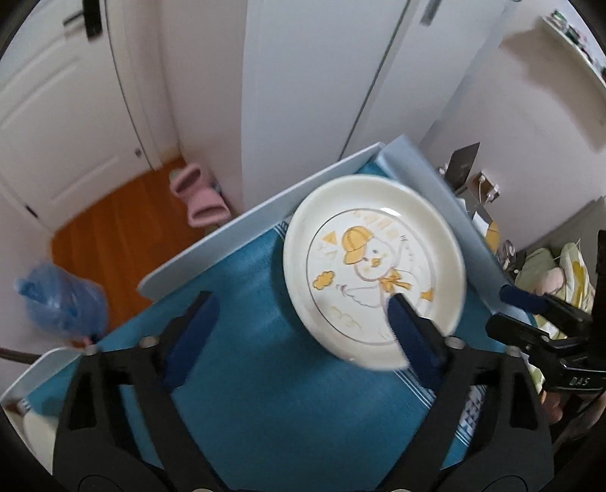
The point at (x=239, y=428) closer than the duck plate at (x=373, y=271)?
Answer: yep
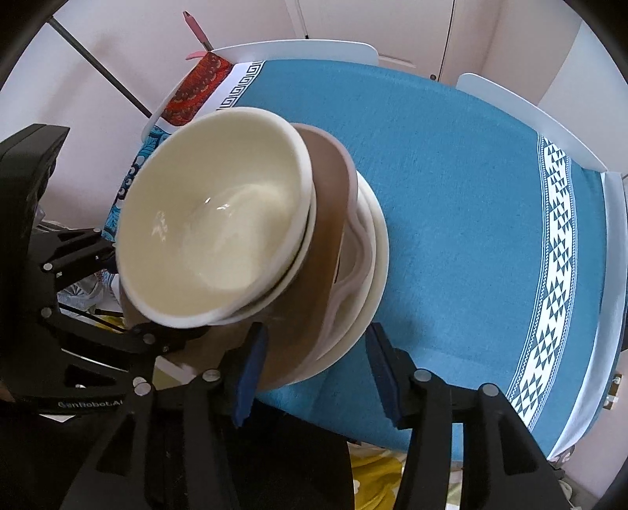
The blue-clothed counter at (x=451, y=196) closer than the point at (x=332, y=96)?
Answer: yep
